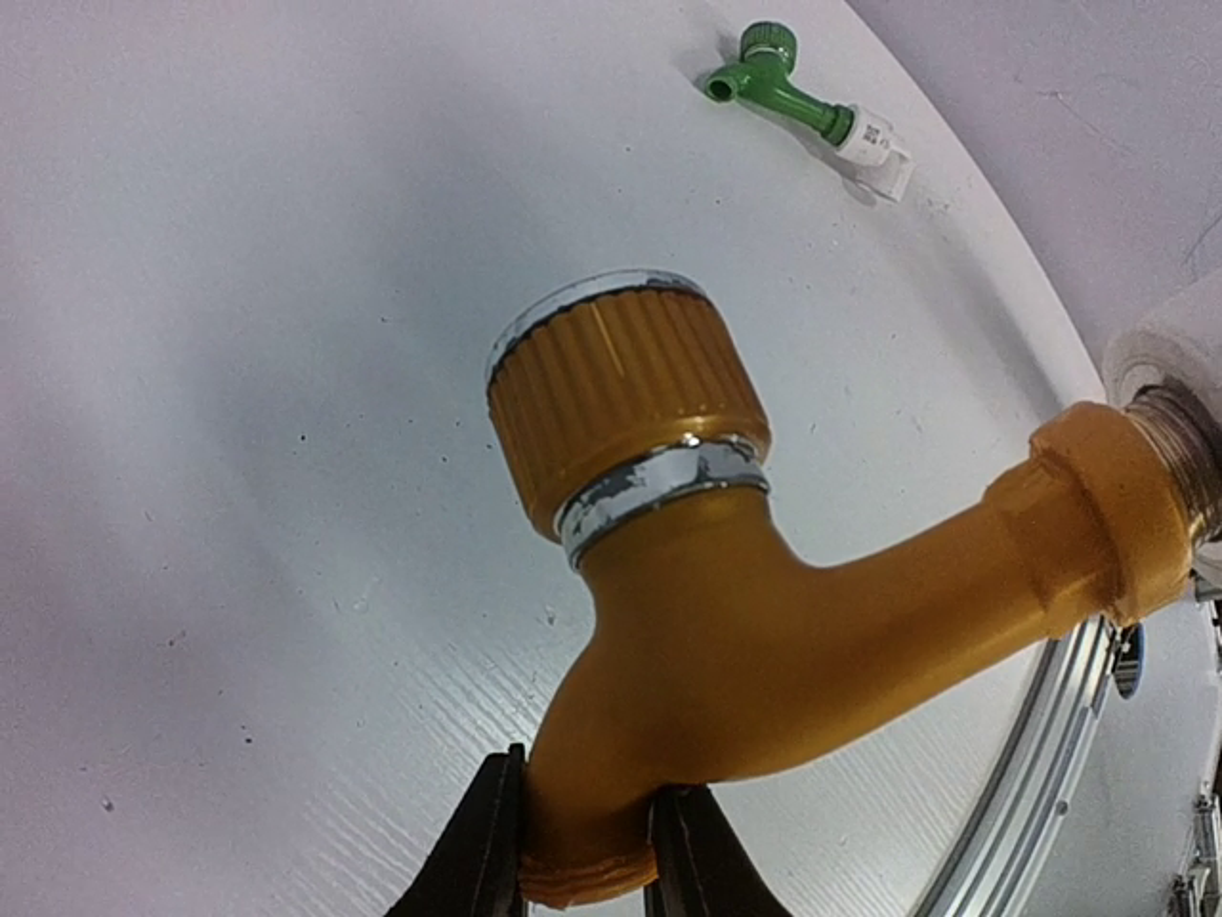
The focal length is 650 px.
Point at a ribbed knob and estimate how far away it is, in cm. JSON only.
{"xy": [621, 367], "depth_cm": 7.9}
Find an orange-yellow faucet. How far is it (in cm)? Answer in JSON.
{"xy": [736, 660], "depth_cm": 7.0}
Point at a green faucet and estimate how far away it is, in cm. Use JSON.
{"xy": [757, 77], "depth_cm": 34.9}
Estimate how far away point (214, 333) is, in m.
0.20
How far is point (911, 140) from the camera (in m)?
0.47
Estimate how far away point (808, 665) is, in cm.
6.8
